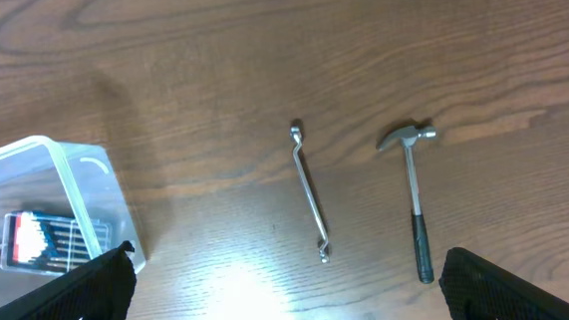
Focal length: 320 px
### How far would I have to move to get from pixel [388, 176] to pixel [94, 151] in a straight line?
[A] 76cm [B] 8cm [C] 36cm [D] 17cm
C

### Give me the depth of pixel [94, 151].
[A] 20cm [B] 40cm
B

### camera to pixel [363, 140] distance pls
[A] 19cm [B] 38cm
B

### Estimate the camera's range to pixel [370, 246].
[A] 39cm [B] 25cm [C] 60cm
A

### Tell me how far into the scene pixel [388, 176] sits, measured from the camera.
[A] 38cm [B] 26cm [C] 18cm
A

